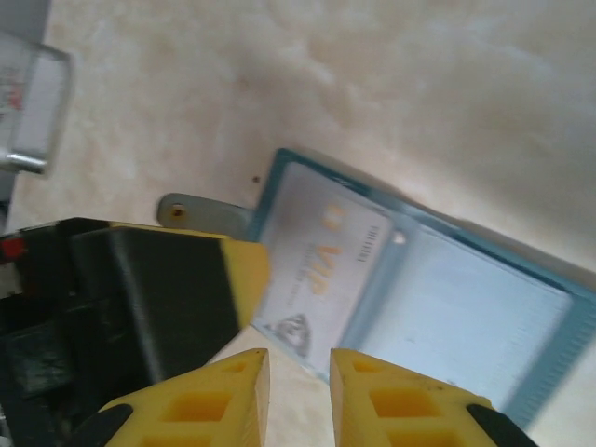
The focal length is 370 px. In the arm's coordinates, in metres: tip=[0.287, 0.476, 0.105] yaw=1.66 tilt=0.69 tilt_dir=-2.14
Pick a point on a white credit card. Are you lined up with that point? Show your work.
White credit card: at (323, 235)
Where the gripper would land if lowered straight down: (401, 298)
Gap right in the picture ~ -0.041 m
Gap up in the picture ~ 0.027 m
Picture right, in the arm's axes = (cos(yaw), sin(yaw)) = (cos(1.66), sin(1.66)) = (-0.089, 0.996)
Picture up, in the arm's axes = (-sin(yaw), cos(yaw)) = (-0.996, -0.089)
Move = gap right * picture right + gap up * picture up = -0.041 * (-0.089, 0.996) + 0.027 * (-0.996, -0.089) = (-0.023, -0.043) m
Target = tip + move = (0.287, 0.476) + (-0.023, -0.043) = (0.264, 0.433) m
Length of the move = sqrt((-0.023)**2 + (-0.043)**2) = 0.049 m
Lined up (within 0.02 m)? 0.049 >= 0.02, so no
